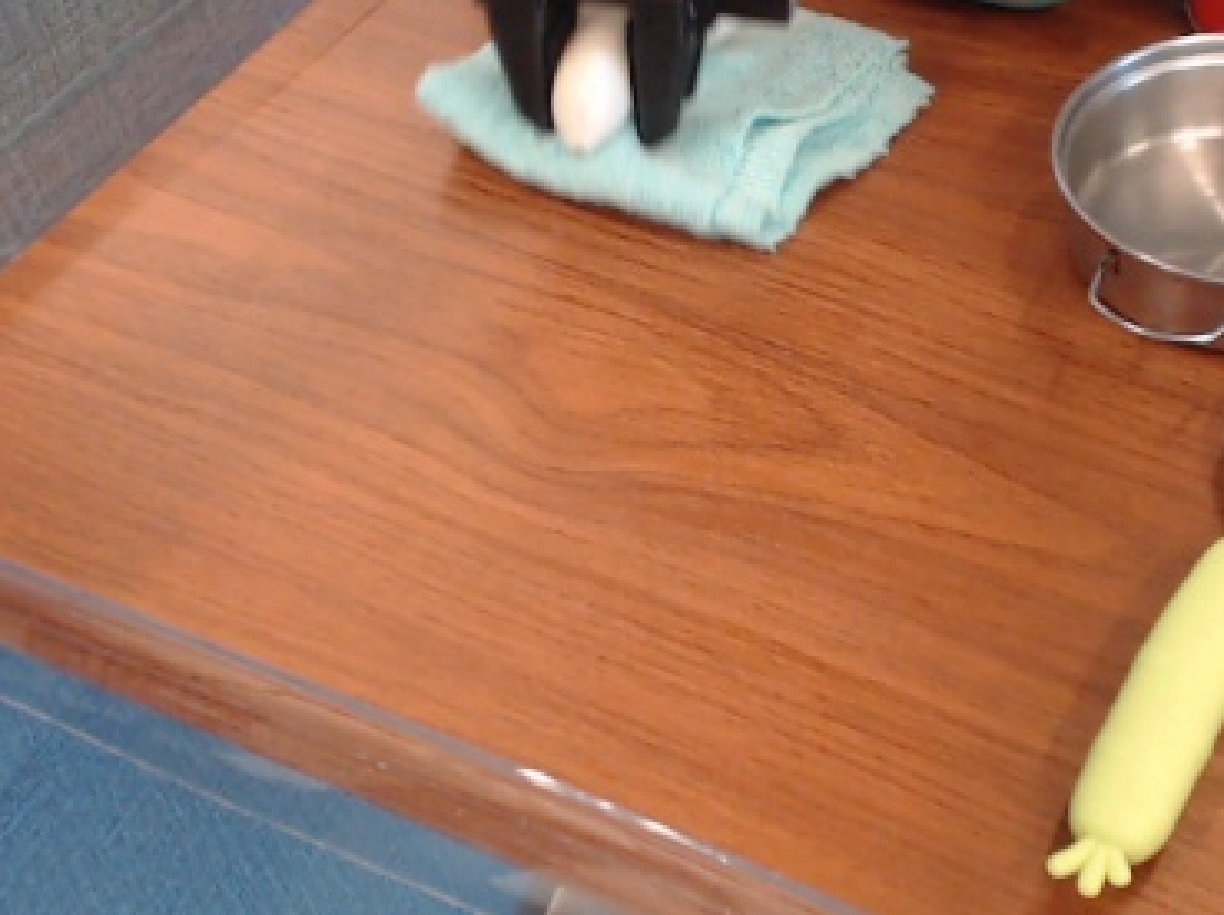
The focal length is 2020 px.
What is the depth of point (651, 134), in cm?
53.8
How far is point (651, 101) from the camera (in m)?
0.530
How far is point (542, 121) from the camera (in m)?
0.542
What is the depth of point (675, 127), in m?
0.537
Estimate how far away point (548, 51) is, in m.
0.536
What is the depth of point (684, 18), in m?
0.509
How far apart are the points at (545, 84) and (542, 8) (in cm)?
2.2
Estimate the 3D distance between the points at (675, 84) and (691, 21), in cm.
2.0
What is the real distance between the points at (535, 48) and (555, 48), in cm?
1.9
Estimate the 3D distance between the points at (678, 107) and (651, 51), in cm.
1.9
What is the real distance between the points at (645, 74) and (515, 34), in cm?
3.5
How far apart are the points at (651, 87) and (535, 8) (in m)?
0.036
